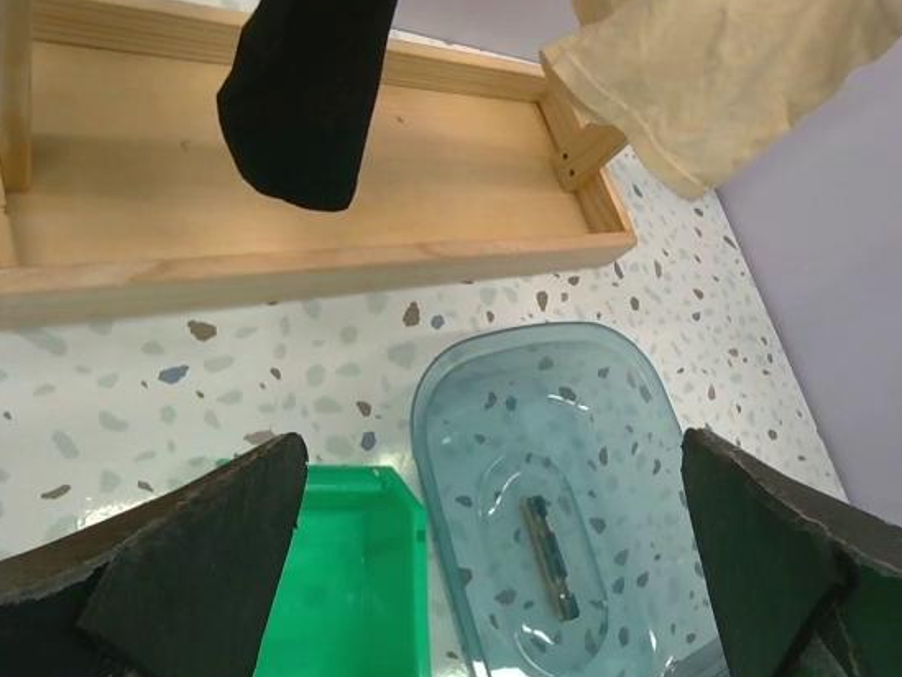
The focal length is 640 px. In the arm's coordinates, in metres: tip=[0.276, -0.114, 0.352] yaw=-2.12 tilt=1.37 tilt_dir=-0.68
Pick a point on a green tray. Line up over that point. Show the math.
Green tray: pixel (345, 638)
Spot straight below the gripper: (208, 586)
Offset right in the image ≈ 0.093 m
Offset up in the image ≈ -0.027 m
Image right, in the arm's axes = (cos(yaw), sin(yaw)) = (cos(-2.12), sin(-2.12)) = (-0.522, -0.853)
Image up, in the arm's axes = (-sin(yaw), cos(yaw)) = (0.853, -0.522)
Move = offset right × image right + offset up × image up = 0.093 × (-0.522, -0.853) + (-0.027) × (0.853, -0.522) = (-0.072, -0.065) m
Goal = tip + move = (0.276, -0.114) + (-0.072, -0.065) = (0.204, -0.179) m
Length of the move = √((-0.072)² + (-0.065)²) = 0.097 m
Lined up before moving (within 0.02 m)? 0.097 ≥ 0.02, so no
